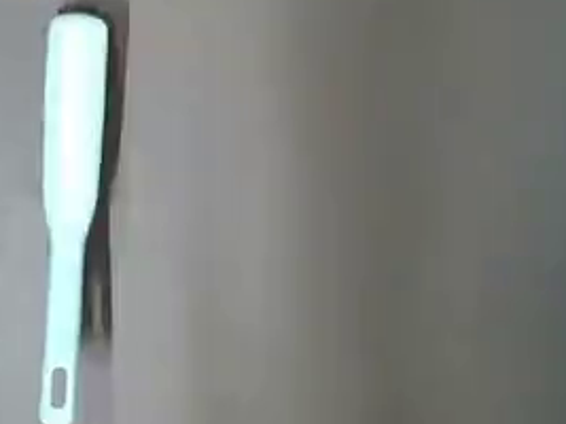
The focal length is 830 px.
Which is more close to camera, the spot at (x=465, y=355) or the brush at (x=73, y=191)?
The brush at (x=73, y=191)
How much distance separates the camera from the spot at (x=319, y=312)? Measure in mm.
Approx. 631 mm
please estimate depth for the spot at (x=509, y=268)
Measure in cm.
Approx. 64.1 cm
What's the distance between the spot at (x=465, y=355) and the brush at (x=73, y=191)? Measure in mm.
Approx. 319 mm
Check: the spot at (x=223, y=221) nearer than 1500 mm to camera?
Yes
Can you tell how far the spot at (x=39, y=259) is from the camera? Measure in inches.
Approx. 23.7 in
